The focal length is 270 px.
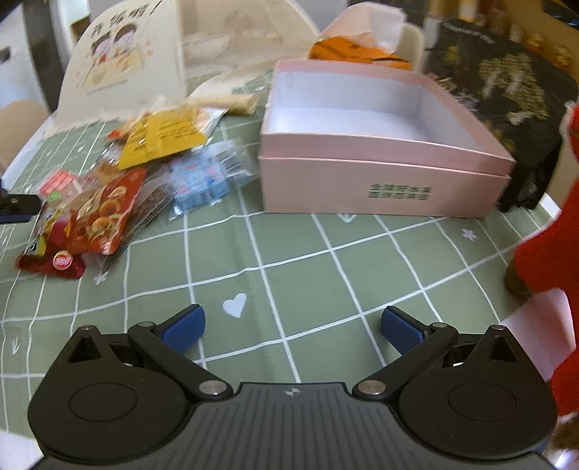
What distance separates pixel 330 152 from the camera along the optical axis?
0.517 ft

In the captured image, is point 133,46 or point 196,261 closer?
point 196,261

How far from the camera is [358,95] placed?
300mm

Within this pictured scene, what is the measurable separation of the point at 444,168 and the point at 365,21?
0.955 feet

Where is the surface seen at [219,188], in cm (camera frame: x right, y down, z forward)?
(-5.7, -4.4, 20.5)

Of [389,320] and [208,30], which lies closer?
[389,320]

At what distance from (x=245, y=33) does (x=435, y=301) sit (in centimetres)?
75.0

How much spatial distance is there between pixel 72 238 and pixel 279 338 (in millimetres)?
185

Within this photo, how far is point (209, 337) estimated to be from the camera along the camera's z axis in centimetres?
14.1

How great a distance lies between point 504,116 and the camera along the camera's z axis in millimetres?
182

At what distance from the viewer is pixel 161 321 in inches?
5.71

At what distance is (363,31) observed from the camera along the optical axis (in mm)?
298

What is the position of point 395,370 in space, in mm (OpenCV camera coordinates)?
(27, 33, 62)

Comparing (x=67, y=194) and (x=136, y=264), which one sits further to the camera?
(x=67, y=194)

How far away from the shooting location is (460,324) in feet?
0.47

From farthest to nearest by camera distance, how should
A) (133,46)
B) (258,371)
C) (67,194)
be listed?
(133,46), (67,194), (258,371)

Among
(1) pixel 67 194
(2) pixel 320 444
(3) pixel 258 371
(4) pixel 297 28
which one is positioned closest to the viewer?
(2) pixel 320 444

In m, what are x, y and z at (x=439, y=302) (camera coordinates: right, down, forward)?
(0.095, 0.038, 0.153)

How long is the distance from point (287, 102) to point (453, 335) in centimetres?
31.7

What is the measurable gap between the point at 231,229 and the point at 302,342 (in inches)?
3.72

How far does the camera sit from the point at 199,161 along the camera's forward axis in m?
0.22

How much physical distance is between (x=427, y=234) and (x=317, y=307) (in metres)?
0.10

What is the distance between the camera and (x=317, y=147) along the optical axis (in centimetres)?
15.6
